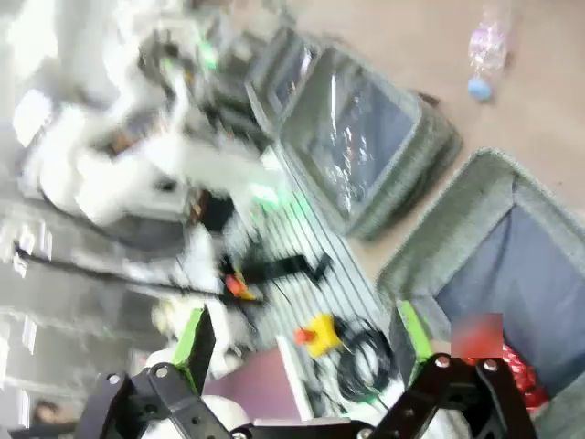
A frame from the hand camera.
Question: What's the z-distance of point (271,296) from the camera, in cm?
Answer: About 96.8 cm from the camera.

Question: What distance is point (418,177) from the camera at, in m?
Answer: It's roughly 0.419 m from the lens.

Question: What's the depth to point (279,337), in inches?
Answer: Estimated at 35.0 in.

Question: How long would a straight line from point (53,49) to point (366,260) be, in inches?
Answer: I'd say 152.0 in.

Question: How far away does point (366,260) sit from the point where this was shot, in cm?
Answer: 51.7 cm or so.

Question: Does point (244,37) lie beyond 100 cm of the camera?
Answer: yes

